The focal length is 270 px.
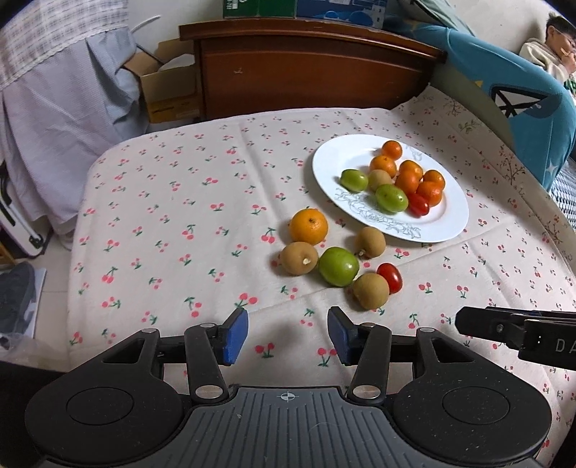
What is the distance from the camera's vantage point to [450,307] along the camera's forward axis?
0.209 meters

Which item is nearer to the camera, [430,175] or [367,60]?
[430,175]

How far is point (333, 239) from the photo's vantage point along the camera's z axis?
0.825 ft

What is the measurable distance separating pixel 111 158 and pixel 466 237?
18.94 inches

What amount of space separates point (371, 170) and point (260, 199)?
0.139 metres

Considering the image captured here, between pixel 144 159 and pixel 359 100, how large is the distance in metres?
0.401

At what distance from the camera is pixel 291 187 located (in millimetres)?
293

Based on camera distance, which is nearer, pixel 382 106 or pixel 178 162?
pixel 178 162

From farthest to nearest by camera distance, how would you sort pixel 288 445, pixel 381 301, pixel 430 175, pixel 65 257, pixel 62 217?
pixel 65 257 > pixel 62 217 > pixel 430 175 > pixel 381 301 > pixel 288 445

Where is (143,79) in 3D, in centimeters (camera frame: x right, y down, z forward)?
(-31.7, -36.8, 43.7)

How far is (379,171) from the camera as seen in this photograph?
283mm

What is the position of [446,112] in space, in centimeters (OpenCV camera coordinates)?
(28.8, -24.8, 38.4)

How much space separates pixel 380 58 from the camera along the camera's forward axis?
385 mm

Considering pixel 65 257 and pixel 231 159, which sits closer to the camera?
pixel 231 159

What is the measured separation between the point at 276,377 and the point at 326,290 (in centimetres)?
8.1

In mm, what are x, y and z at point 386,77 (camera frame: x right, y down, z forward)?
(187, -330, 418)

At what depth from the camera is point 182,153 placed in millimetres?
324

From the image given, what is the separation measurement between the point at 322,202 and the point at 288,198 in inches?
1.43

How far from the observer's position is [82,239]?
0.738ft

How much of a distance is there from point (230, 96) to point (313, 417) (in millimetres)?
490

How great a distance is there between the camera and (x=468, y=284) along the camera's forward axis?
8.87 inches

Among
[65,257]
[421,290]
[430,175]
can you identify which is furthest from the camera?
[65,257]

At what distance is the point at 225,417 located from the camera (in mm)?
52
